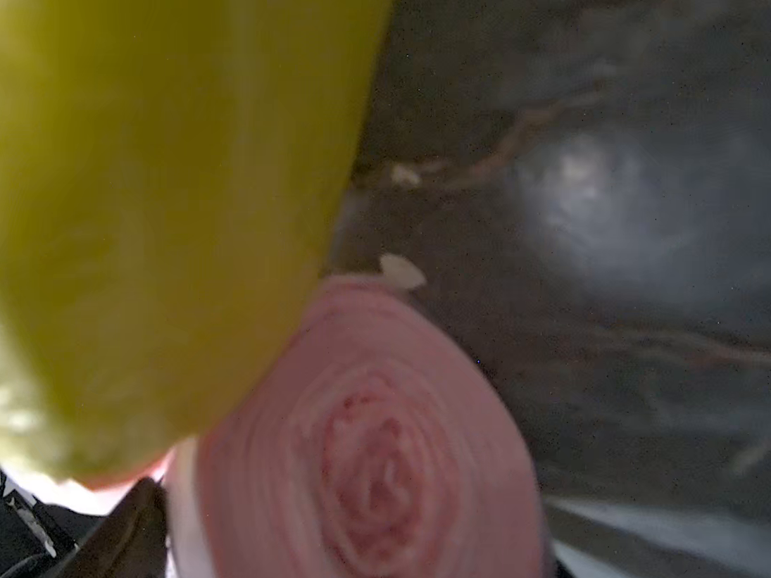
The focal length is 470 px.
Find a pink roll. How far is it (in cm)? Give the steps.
Location: (357, 514)
Endpoints: (172, 464), (531, 464)
Apparent size = 531 - 172 = 359 px
Physical size ≈ 5.1 cm
Depth = focal length · physical size / apparent size = 470 · 5.1 / 359 = 6.7 cm
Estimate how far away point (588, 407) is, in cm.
6.5
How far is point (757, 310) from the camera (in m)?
0.045
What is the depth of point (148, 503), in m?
0.083
